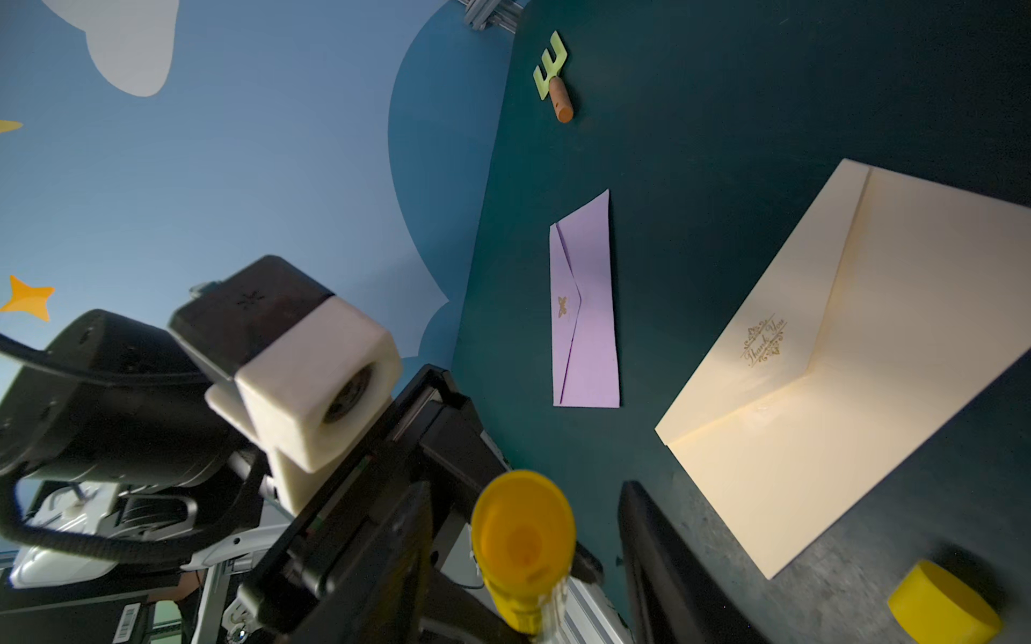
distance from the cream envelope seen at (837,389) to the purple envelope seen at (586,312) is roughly 22.9 centimeters
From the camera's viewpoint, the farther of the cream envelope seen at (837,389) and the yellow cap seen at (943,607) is the cream envelope.
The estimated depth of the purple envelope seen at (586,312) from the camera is 40.8 centimeters.
